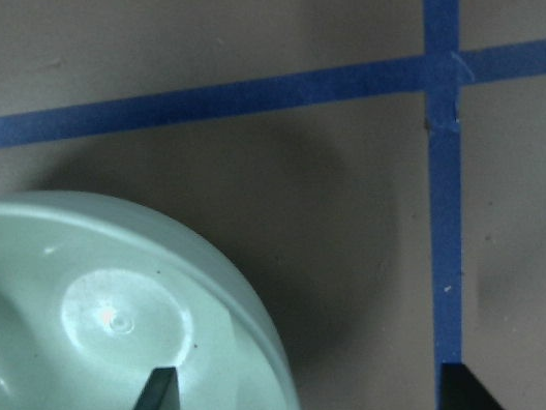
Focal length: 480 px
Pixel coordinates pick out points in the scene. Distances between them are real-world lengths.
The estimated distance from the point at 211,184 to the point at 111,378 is 8.7cm.
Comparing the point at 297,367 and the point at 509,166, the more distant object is the point at 297,367.
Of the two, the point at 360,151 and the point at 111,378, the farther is the point at 111,378.
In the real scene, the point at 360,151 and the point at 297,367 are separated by 8.6cm, point to point.
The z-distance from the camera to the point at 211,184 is 15.9cm.
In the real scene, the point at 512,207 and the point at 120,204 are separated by 12.3cm, point to point.
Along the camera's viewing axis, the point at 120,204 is 13.9cm out.
